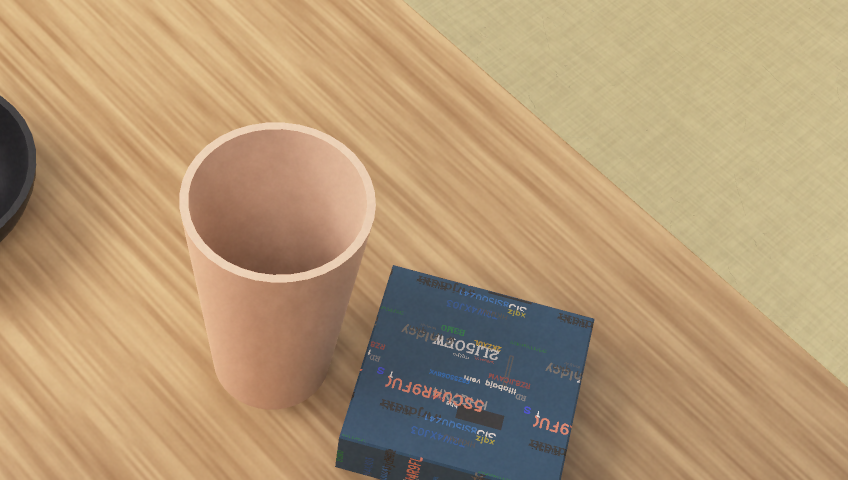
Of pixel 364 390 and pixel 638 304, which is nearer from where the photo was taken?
pixel 364 390

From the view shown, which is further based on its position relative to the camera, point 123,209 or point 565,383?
point 123,209

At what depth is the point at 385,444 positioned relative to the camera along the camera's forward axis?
0.55 metres

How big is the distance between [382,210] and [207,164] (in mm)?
140

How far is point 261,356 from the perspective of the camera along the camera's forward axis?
533mm

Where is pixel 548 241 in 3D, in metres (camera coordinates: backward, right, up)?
(-0.636, 0.054, -0.001)

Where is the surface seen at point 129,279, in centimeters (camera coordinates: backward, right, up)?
(-60.3, -12.1, -1.6)

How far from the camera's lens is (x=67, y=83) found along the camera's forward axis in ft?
2.15

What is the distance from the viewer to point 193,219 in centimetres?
50.8

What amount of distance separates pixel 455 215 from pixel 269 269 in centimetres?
9.9

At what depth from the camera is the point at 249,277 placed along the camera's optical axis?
1.577ft

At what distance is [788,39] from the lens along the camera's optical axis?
1.84m

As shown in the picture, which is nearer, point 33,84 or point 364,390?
point 364,390

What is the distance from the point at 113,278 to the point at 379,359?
0.12m

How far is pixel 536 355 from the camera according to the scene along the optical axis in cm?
57.3

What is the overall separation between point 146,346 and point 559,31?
1.29 metres

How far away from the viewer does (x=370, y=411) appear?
55.2 centimetres

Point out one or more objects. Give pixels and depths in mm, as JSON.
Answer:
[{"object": "cup", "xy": [275, 228], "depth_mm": 558}]
